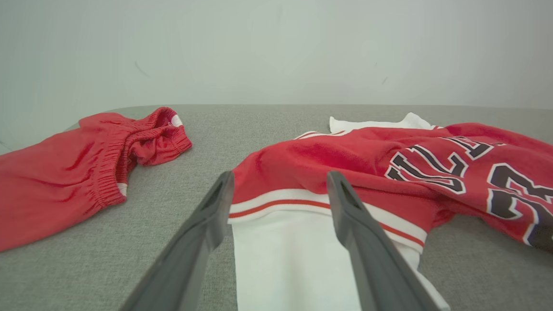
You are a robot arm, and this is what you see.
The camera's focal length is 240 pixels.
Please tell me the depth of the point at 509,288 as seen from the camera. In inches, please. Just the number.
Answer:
6.1
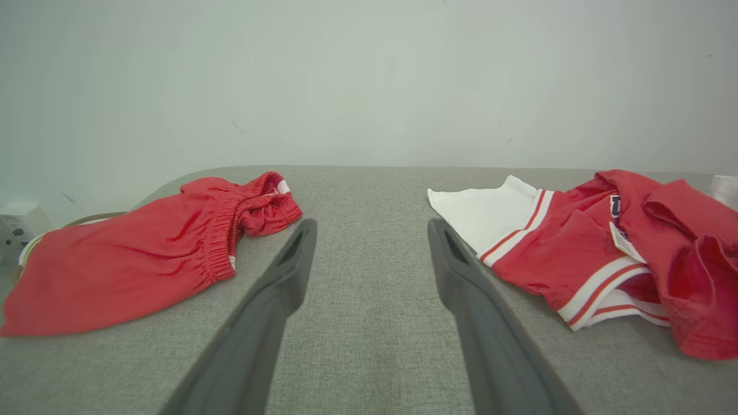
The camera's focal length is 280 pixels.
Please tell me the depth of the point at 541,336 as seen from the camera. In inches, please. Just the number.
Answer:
7.5
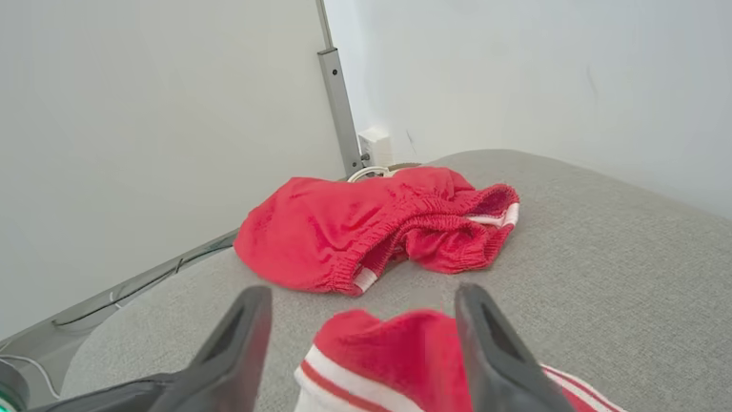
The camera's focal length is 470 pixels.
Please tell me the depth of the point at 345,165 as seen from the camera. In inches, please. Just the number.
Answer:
42.3
